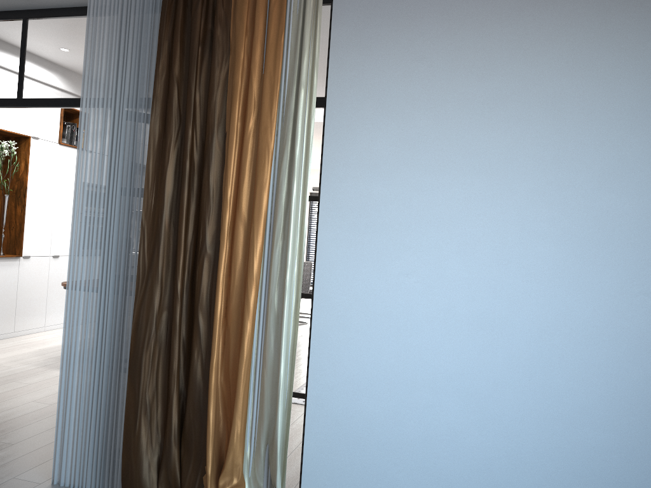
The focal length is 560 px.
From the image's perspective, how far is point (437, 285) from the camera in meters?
2.57

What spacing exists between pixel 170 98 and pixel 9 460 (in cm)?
230

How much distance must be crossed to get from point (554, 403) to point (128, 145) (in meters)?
2.42

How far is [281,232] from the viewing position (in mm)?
2691

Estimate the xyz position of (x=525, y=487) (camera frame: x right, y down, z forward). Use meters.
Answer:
(0.87, 1.12, 2.44)

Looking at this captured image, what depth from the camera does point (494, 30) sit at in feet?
8.34

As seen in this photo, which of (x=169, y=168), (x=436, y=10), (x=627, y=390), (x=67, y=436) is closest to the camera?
(x=627, y=390)

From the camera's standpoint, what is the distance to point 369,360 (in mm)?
2644

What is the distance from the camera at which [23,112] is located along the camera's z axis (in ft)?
21.7

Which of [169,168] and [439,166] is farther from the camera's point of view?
[169,168]

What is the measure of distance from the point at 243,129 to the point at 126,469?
5.66 ft

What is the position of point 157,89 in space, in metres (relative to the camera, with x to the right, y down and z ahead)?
(-0.83, -0.70, 2.81)

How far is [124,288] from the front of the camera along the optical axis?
294 centimetres

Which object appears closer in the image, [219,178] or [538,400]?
[538,400]

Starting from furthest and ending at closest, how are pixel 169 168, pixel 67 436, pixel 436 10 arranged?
pixel 67 436
pixel 169 168
pixel 436 10

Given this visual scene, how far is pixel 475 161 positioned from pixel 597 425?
1.24 metres

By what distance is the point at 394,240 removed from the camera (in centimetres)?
263

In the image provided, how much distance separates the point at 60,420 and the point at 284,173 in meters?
1.81

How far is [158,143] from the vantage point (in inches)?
110

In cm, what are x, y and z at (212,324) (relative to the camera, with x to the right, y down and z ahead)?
(-56, 47, 276)

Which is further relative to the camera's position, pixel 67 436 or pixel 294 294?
pixel 67 436

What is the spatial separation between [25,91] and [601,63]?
3.23 m

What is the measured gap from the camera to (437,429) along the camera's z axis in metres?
2.55
